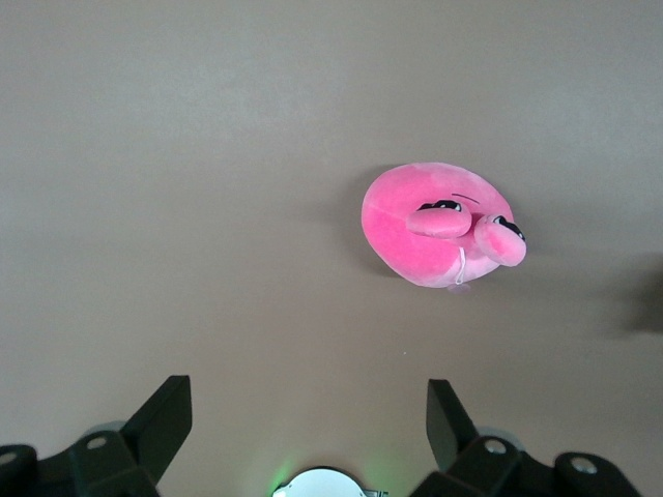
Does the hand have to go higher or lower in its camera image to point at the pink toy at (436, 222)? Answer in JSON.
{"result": "up"}
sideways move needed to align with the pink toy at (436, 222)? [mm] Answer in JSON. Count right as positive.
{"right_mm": 107}
